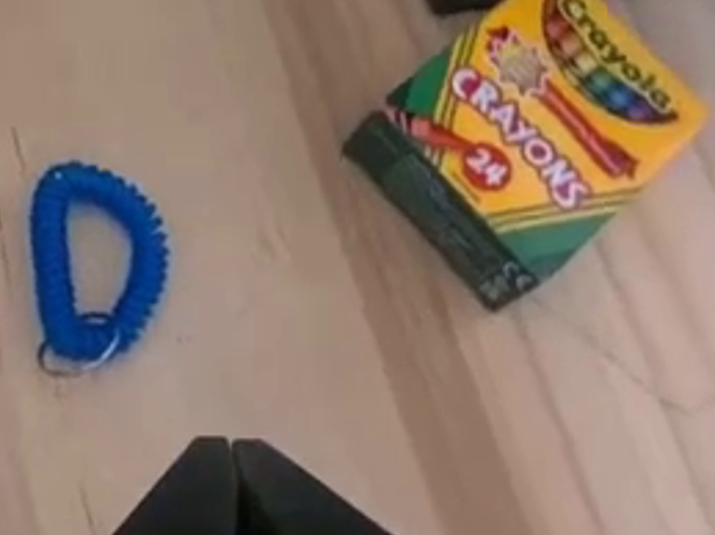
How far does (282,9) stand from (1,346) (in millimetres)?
150

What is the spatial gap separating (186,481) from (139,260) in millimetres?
173

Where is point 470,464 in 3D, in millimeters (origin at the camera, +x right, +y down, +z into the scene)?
(32, 59, 276)

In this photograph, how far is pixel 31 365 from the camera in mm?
235

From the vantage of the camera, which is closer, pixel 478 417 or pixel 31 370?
pixel 31 370

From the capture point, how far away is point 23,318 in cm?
23.8

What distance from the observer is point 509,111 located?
0.291 metres

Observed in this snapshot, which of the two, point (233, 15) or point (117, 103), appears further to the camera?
point (233, 15)

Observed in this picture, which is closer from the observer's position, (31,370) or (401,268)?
(31,370)

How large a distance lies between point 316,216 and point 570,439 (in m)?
0.104

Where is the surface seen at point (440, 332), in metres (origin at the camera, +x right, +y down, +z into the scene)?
(0.024, 0.020, 0.288)

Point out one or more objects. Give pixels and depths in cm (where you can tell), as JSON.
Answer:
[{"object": "yellow-and-green crayon box", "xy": [539, 125], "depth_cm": 29.4}, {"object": "blue coiled band", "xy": [103, 263]}]

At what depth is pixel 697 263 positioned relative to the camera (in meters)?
0.335

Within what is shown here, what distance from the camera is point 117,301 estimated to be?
0.814 ft

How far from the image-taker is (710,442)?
0.312m

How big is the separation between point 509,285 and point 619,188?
0.046m

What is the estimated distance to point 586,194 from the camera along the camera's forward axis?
0.292 metres

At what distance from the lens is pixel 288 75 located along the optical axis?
300mm
